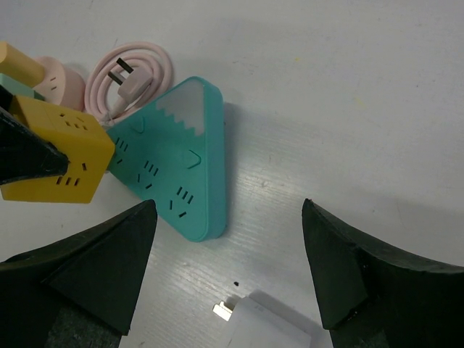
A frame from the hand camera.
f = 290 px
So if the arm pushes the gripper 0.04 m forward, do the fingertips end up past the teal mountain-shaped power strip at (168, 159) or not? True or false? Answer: false
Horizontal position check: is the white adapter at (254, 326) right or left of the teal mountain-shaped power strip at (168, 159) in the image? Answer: right
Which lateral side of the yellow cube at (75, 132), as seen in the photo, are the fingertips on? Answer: right
